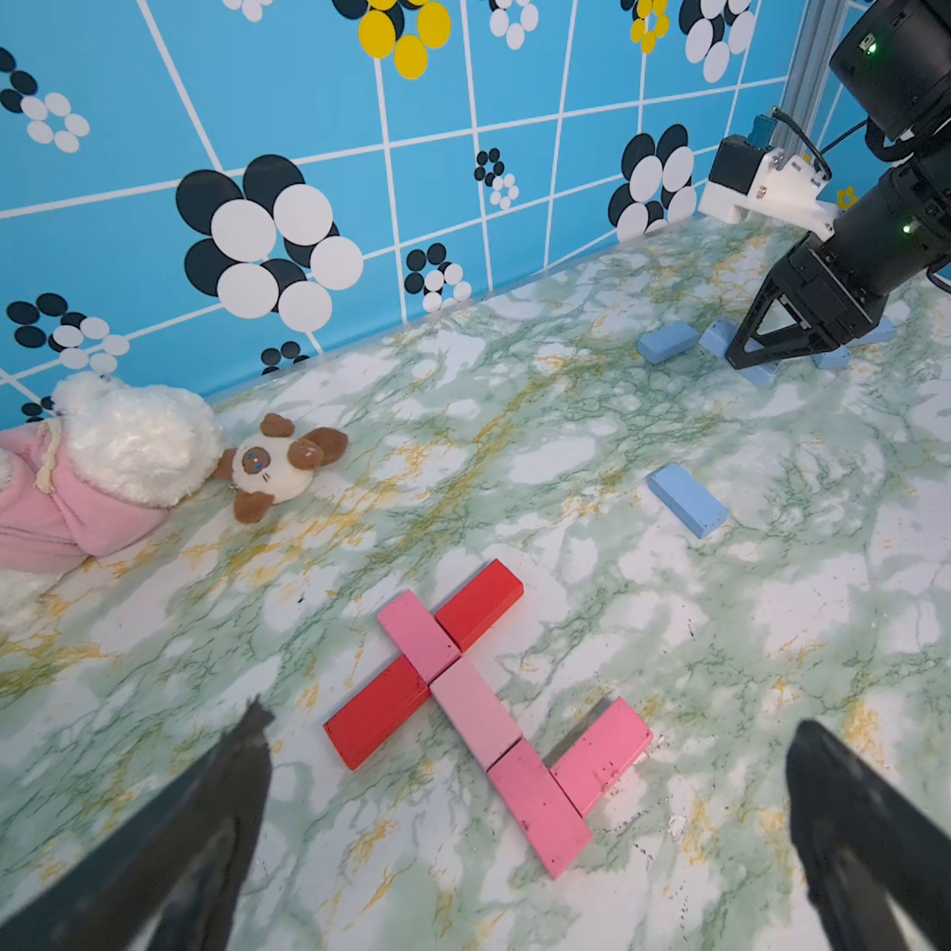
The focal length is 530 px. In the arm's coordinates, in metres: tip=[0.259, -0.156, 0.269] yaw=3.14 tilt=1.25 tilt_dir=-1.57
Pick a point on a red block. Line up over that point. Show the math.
Red block: pixel (495, 589)
Going straight down, the gripper lands at: (533, 921)
Offset right in the picture ≈ -0.022 m
Offset up in the picture ≈ 0.175 m
Picture right, in the arm's axes = (cos(yaw), sin(yaw)) = (cos(3.14), sin(3.14)) = (-1.000, 0.002)
Picture up, in the arm's axes = (-sin(yaw), cos(yaw)) = (-0.002, -1.000)
Move = offset right × picture right + offset up × picture up = -0.022 × (-1.000, 0.002) + 0.175 × (-0.002, -1.000) = (0.022, -0.175) m
New position = tip + move = (0.259, -0.156) + (0.022, -0.175) = (0.281, -0.331) m
Distance to move = √(0.022² + (-0.175)²) = 0.176 m
Lined up to begin with (within 0.02 m)? 0.176 ≥ 0.02, so no
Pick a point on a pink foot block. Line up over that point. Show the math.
Pink foot block: pixel (616, 738)
Going straight down, the gripper lands at: (533, 921)
Offset right in the picture ≈ 0.054 m
Offset up in the picture ≈ 0.079 m
Picture right, in the arm's axes = (cos(yaw), sin(yaw)) = (cos(3.14), sin(3.14)) = (-1.000, 0.002)
Picture up, in the arm's axes = (-sin(yaw), cos(yaw)) = (-0.002, -1.000)
Move = offset right × picture right + offset up × picture up = 0.054 × (-1.000, 0.002) + 0.079 × (-0.002, -1.000) = (-0.054, -0.079) m
New position = tip + move = (0.259, -0.156) + (-0.054, -0.079) = (0.205, -0.235) m
Distance to move = √((-0.054)² + (-0.079)²) = 0.096 m
Lined up to begin with (within 0.02 m)? 0.096 ≥ 0.02, so no
